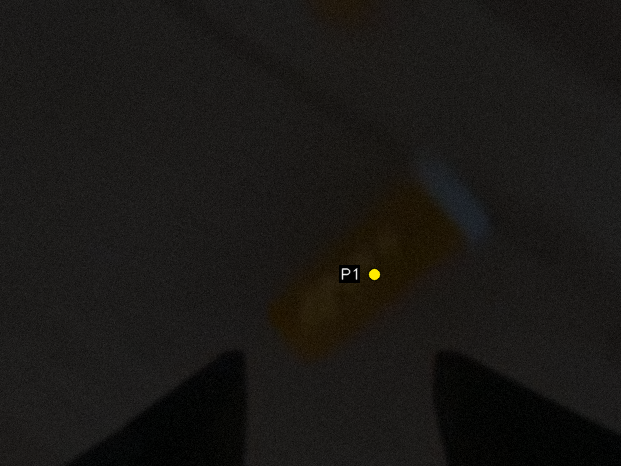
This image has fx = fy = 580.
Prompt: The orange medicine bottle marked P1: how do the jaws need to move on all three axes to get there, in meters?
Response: Roughly 0.012 metres right, 0.004 metres up and 0.048 metres forward.

